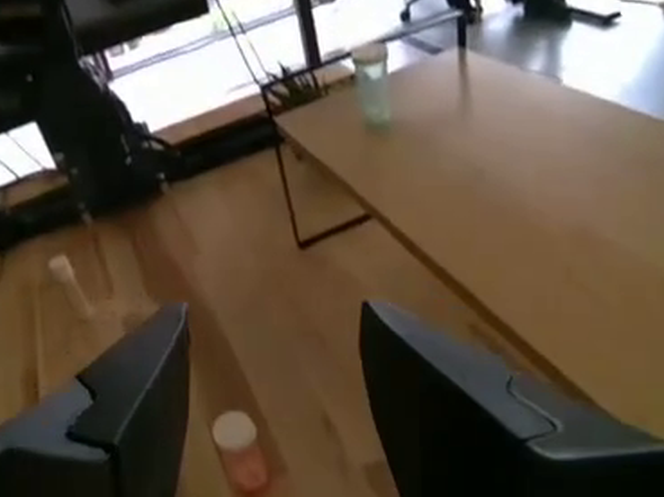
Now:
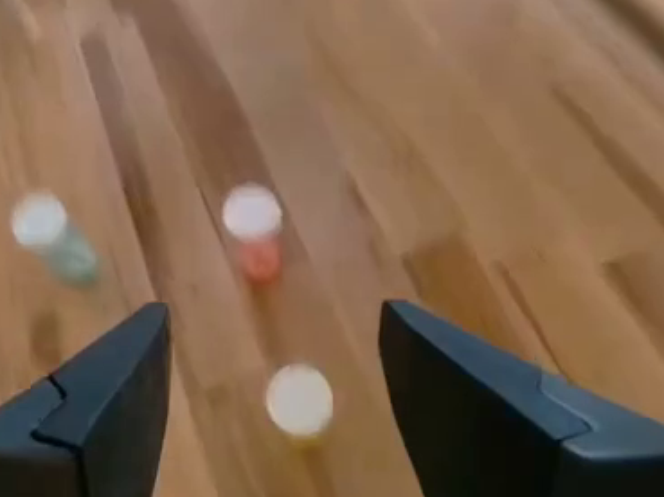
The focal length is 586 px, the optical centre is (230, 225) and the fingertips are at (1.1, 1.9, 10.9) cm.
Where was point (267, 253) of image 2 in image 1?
[255, 468]
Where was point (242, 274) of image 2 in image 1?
[237, 488]
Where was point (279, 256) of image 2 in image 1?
[267, 471]
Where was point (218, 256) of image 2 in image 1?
[218, 474]
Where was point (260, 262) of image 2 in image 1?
[250, 475]
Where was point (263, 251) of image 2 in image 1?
[252, 466]
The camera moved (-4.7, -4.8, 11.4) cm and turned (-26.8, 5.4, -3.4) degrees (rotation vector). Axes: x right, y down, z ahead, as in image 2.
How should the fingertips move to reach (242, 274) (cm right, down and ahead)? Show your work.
In image 1: (237, 488)
Lens distortion: small
Corrected for the turn = (237, 488) rotated by (26.8, -5.4, 3.4) degrees = (176, 197)
Parallax in y = 197 - 274 = -77 px
Pixels from centre = 197 - 225 = -28 px
Depth = (focal length * move down - pixels from centre * move ahead) / parallax = (586 * (-4.8) - (-28) * 11.4) / (-77) = (-2812.8 - (-319.2)) / (-77) = -2493.6 / (-77) = 32.4 cm
Right of the camera = (x - centre x) * depth / focal length = (242 - 230) * 32.4 / 586 = 0.7 cm
Down from the camera = (y - centre y) * depth / focal length = (274 - 225) * 32.4 / 586 = 2.7 cm
From the fingertips = (right, down, depth) - fingertips = (0.7, 2.7, 32.4) - (1.1, 1.9, 10.9) = (-0.4, 0.8, 21.5) cm
Is that point where the fingertips would close? no
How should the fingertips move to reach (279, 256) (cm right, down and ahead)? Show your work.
In image 1: (267, 471)
Lens distortion: small
Corrected for the turn = (267, 471) rotated by (26.8, -5.4, 3.4) degrees = (204, 184)
Parallax in x = 204 - 279 = -75 px
Pixels from centre = 204 - 230 = -26 px
Depth = (focal length * move right - pixels from centre * move ahead) / parallax = (586 * (-4.7) - (-26) * 11.4) / (-75) = (-2754.2 - (-296.4)) / (-75) = -2457.8 / (-75) = 32.8 cm
Right of the camera = (x - centre x) * depth / focal length = (279 - 230) * 32.8 / 586 = 2.7 cm
Down from the camera = (y - centre y) * depth / focal length = (256 - 225) * 32.8 / 586 = 1.7 cm
From the fingertips = (right, down, depth) - fingertips = (2.7, 1.7, 32.8) - (1.1, 1.9, 10.9) = (1.6, -0.2, 21.9) cm
Is that point where the fingertips would close? no
